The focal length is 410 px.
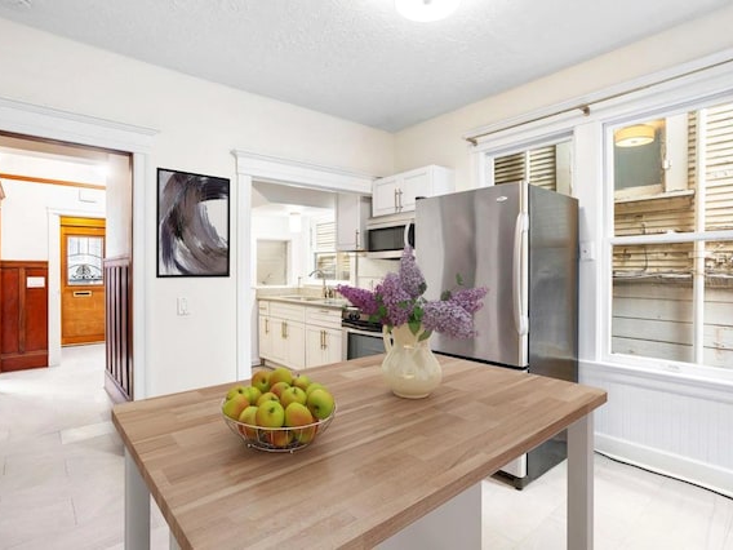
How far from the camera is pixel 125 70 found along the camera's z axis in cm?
267

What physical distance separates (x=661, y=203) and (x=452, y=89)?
5.49 ft

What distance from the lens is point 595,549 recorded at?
1.84 metres

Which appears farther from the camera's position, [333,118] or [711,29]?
[333,118]

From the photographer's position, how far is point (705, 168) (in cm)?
249

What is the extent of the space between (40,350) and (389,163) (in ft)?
16.4

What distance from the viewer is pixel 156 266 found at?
277 cm

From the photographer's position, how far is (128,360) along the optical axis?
299 cm

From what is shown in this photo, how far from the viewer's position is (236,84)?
3.08 metres

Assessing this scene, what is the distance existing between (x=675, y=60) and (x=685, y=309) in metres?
1.51

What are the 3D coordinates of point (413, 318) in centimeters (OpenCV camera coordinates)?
(14, 13, 125)

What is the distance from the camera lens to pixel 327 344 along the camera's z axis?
165 inches

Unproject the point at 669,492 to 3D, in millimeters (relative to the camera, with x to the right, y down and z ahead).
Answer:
(1711, 1230, 2308)

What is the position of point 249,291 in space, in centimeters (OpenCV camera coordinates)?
(-93, 13, 320)

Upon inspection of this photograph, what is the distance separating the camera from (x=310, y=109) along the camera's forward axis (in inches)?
139

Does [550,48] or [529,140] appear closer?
[550,48]

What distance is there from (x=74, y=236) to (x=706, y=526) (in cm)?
829

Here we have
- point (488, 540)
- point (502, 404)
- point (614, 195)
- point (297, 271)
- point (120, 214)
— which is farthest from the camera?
point (297, 271)

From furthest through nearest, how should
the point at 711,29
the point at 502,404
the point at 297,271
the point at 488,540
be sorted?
the point at 297,271 > the point at 711,29 > the point at 488,540 > the point at 502,404

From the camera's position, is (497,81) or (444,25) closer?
(444,25)

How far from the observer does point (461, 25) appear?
2.33m

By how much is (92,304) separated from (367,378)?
7039 mm

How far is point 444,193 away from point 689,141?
168 cm
